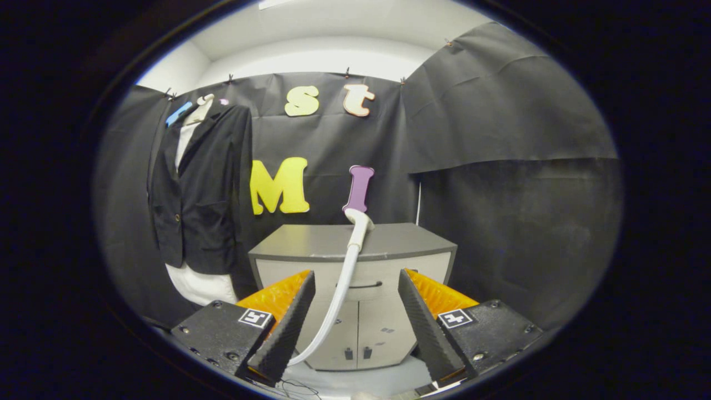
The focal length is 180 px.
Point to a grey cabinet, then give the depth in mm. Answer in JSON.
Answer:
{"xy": [311, 241], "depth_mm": 483}

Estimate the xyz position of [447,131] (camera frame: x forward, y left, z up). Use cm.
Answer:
(61.1, -35.2, 33.1)

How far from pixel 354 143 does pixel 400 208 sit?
1.603ft

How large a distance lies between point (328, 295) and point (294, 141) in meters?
0.859

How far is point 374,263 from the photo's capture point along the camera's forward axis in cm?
40.5

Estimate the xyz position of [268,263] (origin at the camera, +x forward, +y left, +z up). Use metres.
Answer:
(0.372, 0.227, -0.170)

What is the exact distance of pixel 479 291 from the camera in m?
0.480

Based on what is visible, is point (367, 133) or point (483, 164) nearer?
point (483, 164)

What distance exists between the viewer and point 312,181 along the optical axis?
0.916 m

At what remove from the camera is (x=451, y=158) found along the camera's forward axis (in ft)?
2.010

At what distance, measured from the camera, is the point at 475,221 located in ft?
1.851

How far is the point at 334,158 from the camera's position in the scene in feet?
3.051

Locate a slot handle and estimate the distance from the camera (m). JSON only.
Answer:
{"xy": [364, 285], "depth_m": 0.411}

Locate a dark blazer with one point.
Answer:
[203,183]

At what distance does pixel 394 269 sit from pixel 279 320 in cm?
38.8

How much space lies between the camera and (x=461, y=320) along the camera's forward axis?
0.058 m

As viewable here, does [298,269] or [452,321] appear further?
[298,269]

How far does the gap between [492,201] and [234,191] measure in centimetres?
82.9

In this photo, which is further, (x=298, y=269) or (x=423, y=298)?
(x=298, y=269)

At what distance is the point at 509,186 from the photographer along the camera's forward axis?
410 millimetres
